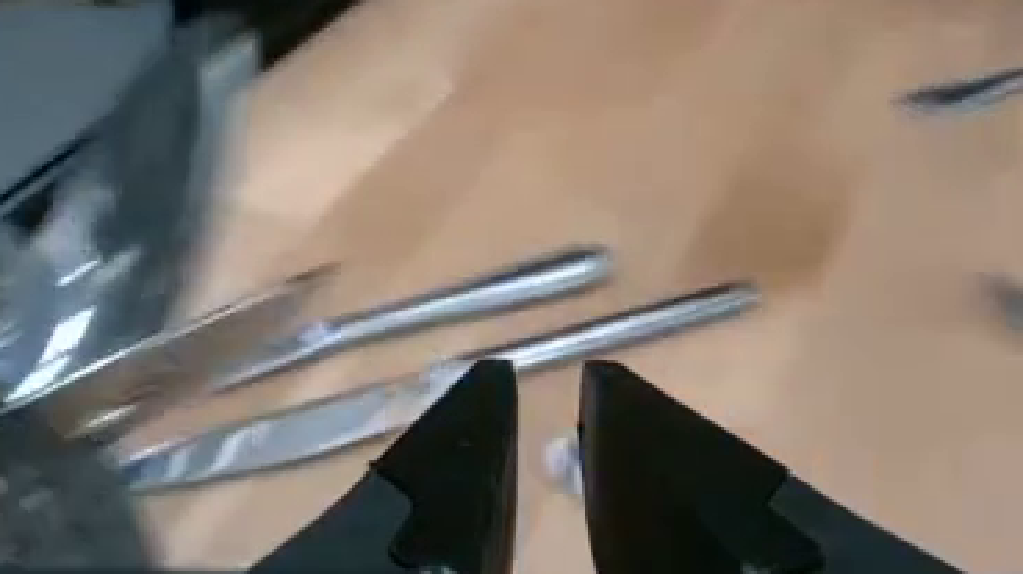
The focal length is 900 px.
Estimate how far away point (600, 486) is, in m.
0.09
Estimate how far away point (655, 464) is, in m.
0.08
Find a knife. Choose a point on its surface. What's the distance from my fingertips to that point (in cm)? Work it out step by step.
Where the fingertips would meet: at (521, 405), depth ≈ 11.0 cm
Knife: at (569, 270), depth ≈ 33.8 cm
Forward = object depth - fingertip depth = 33.8 - 11.0 = 22.8 cm
Right of the fingertips ≈ 3.9 cm
Down from the fingertips ≈ -1.1 cm
Total distance = √(forward² + right² + down²) = √(22.8² + 3.9² + (-1.1)²) = 23.2 cm
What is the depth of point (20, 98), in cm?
225.3
